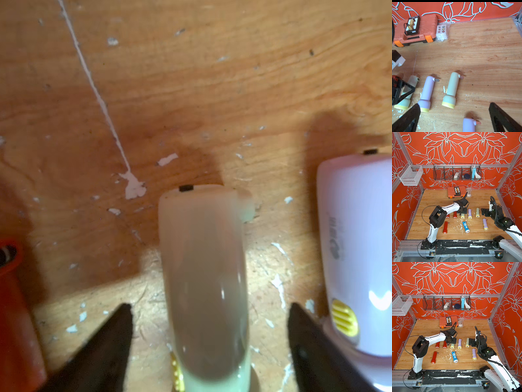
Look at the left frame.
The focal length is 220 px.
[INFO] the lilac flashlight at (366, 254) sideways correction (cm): right by 7.2
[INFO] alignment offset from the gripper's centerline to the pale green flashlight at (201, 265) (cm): left by 0.3, up by 2.8
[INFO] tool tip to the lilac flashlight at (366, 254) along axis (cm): 1.4
